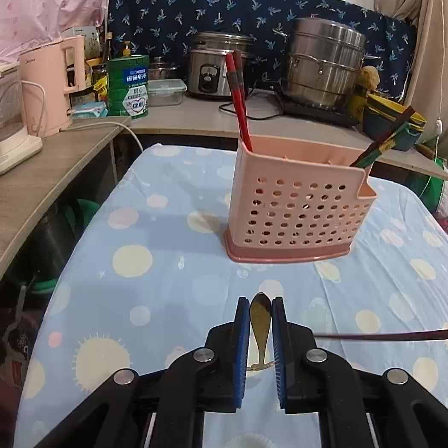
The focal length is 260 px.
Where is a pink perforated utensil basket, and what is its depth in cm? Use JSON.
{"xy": [298, 202], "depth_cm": 28.8}
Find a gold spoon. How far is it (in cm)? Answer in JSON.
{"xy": [260, 308], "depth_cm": 13.2}
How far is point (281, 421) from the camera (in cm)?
19.6
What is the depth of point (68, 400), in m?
0.160
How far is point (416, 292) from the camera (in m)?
0.344
